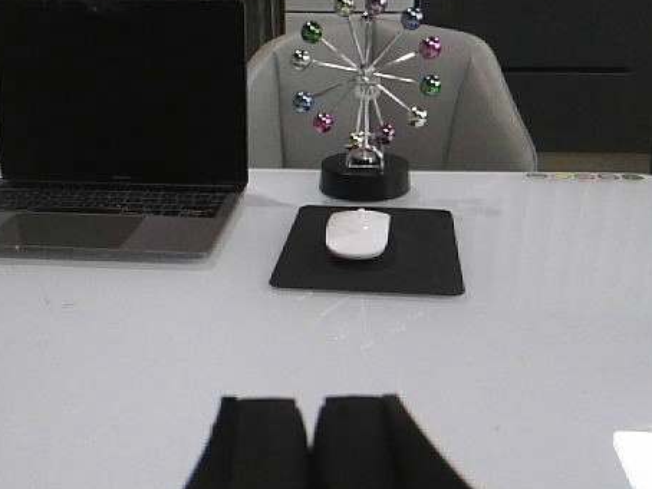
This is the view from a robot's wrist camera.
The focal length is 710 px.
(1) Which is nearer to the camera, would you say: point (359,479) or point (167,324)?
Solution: Point (359,479).
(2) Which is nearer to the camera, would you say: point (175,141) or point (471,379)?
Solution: Point (471,379).
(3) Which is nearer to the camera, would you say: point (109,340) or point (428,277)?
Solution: Point (109,340).
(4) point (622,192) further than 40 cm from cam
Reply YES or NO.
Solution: YES.
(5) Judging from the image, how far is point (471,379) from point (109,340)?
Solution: About 25.8 cm.
